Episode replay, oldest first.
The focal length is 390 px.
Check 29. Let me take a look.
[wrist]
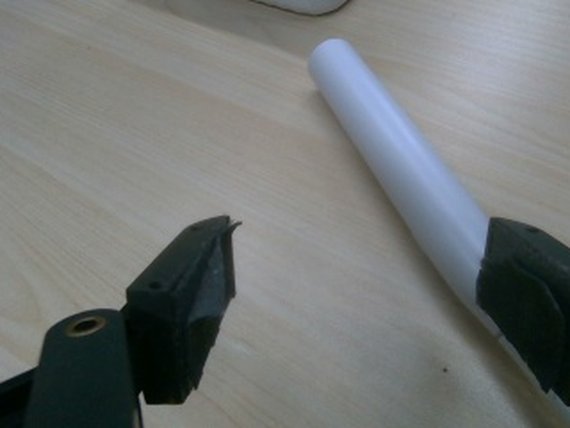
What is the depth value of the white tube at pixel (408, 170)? Approximately 14.4 cm
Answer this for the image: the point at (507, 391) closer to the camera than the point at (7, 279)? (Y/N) Y
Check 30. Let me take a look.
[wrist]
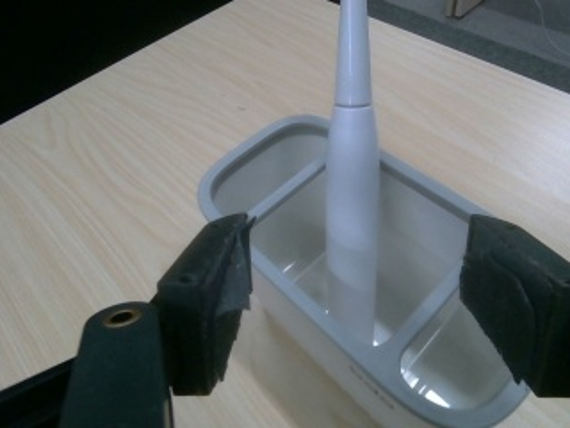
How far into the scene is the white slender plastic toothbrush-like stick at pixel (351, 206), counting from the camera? Approximately 16.3 cm
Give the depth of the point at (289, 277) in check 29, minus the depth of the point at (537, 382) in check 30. 8.1 cm
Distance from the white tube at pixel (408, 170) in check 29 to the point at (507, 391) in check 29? Approximately 8.1 cm
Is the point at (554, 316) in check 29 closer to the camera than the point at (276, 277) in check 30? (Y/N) Y
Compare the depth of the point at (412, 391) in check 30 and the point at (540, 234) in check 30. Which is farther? The point at (540, 234) in check 30
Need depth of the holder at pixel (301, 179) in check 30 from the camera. Approximately 17.2 cm
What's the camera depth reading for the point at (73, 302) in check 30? Approximately 28.7 cm
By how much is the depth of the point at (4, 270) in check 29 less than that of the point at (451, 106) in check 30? 17.0 cm
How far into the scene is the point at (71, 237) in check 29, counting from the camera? Approximately 17.2 cm
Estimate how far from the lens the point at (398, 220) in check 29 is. Approximately 15.6 cm
